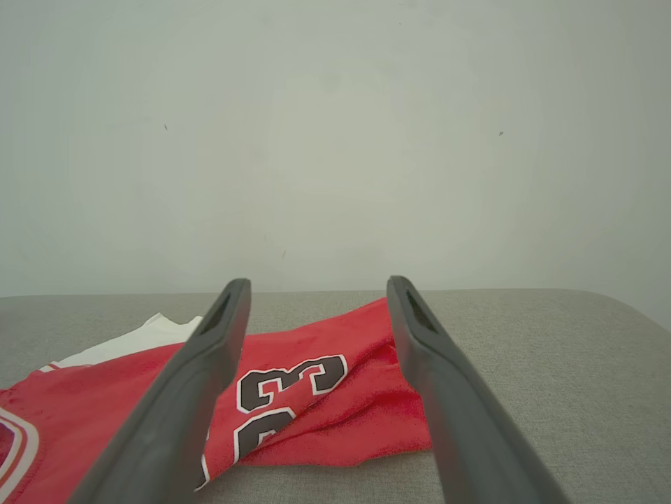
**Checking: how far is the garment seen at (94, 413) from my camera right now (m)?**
It's 0.238 m away.

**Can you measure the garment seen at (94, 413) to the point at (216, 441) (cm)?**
I get 11.1 cm.

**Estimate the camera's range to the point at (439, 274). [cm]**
64.4 cm, roughly.

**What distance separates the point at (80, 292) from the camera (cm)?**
Close to 72.4 cm.

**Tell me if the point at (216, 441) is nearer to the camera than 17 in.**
Yes.

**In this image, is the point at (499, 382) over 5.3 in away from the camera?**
Yes.

